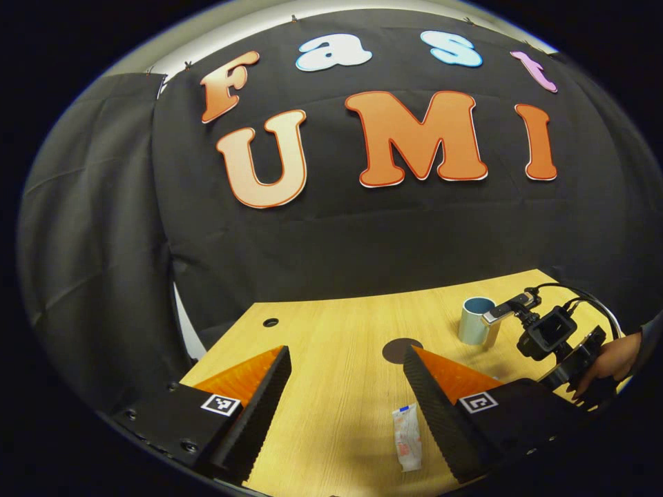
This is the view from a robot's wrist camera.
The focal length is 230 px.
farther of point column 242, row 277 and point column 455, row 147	Point column 242, row 277.
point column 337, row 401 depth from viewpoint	30.8 centimetres.
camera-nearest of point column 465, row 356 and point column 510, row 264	Point column 465, row 356.
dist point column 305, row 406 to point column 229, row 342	33.4 centimetres.
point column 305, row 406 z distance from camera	30.3 centimetres.
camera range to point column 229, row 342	53.2 centimetres.
